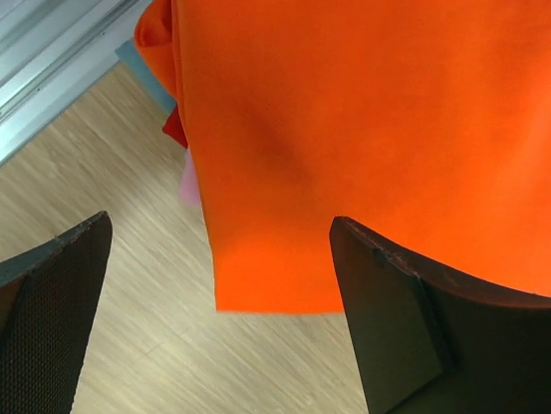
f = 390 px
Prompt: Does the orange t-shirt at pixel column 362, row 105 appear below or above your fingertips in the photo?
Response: above

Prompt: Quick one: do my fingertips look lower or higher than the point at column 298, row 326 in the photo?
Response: higher

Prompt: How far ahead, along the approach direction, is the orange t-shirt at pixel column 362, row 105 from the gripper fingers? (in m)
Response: 0.059 metres

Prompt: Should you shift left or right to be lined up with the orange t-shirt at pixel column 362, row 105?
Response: right

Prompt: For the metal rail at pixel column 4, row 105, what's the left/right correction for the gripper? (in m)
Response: left: 0.158 metres

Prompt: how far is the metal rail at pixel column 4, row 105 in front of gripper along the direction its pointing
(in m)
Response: 0.135 metres

